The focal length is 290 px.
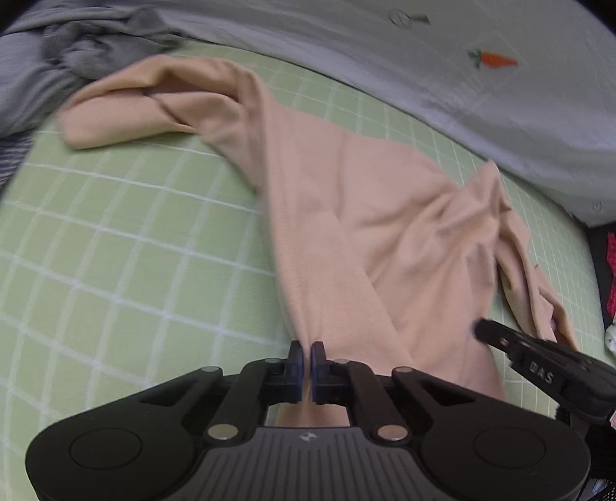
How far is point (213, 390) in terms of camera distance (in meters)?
0.08

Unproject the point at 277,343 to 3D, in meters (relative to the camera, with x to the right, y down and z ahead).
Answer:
(-0.018, 0.041, 0.183)

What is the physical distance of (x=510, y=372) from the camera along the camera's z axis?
23.3 cm

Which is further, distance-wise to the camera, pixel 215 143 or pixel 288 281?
pixel 215 143

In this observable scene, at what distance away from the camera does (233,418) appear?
0.209ft

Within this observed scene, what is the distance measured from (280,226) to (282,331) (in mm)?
68

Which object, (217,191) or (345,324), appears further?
(217,191)

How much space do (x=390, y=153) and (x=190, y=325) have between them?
253mm

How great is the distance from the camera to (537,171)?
13.89 inches

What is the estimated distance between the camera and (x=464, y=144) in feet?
1.20

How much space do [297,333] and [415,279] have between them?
0.11 metres

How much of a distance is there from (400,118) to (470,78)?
137 mm

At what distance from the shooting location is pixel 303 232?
0.592ft

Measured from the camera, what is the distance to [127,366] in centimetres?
14.9

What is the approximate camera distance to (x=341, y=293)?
0.17 meters

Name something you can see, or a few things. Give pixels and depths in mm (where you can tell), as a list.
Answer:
- peach long-sleeved garment [370,231]: 217 mm
- grey crumpled garment [89,46]
- green checked sheet [116,239]: 175 mm

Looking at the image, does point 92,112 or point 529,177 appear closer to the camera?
point 92,112

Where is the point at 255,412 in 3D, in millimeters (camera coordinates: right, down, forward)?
(-13, 34, 68)
